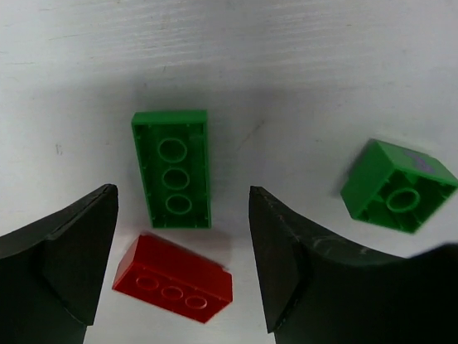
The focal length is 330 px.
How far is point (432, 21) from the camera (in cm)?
11.8
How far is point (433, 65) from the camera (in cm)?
12.7
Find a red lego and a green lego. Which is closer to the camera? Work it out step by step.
Red lego: pixel (161, 273), depth ≈ 17.6 cm
Green lego: pixel (397, 186), depth ≈ 13.7 cm
Comparison: 13.7 < 17.6
Closer to the camera: green lego
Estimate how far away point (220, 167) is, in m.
0.162
